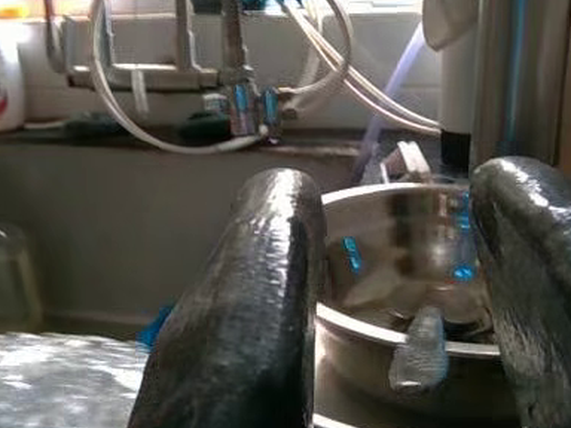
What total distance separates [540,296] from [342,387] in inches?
5.23

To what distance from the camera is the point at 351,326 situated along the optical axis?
18.8 centimetres

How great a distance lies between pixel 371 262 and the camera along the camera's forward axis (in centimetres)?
26.5

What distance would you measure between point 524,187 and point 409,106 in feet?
1.734

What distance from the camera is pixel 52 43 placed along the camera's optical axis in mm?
710

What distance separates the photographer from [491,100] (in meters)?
0.378

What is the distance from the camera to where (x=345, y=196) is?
27.5cm

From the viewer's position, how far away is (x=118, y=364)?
0.672ft

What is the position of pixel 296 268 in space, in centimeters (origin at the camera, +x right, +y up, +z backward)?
(0.1, -0.6, -6.9)

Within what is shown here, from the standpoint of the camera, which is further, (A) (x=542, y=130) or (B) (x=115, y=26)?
(B) (x=115, y=26)

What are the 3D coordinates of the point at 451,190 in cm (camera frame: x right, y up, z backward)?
(7.6, 1.1, -27.1)

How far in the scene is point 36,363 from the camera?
20.5 centimetres

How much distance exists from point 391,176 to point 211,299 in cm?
41.3

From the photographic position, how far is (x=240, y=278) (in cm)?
6.6

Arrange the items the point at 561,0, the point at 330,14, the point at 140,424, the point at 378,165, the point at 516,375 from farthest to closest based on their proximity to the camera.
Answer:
the point at 330,14 → the point at 378,165 → the point at 561,0 → the point at 516,375 → the point at 140,424

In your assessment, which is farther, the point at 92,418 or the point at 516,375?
the point at 92,418

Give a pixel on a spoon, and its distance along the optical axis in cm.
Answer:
(421,347), 16.7 cm

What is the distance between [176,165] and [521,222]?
59.6cm
